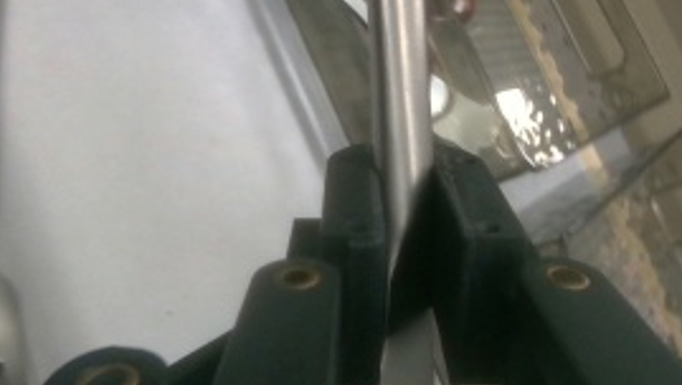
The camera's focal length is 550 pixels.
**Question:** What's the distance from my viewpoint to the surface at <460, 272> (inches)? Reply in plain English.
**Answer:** The range from the camera to the surface at <460, 272> is 3.0 in.

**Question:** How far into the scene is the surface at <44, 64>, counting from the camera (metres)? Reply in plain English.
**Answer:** The surface at <44, 64> lies at roughly 0.173 m from the camera.

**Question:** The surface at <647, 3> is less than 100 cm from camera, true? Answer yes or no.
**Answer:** no

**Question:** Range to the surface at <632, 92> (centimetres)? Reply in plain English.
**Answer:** The range from the camera to the surface at <632, 92> is 39.6 cm.

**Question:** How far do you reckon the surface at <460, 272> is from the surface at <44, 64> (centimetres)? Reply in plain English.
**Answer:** The distance of the surface at <460, 272> from the surface at <44, 64> is about 15.5 cm.

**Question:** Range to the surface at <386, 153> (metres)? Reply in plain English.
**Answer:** The surface at <386, 153> lies at roughly 0.092 m from the camera.

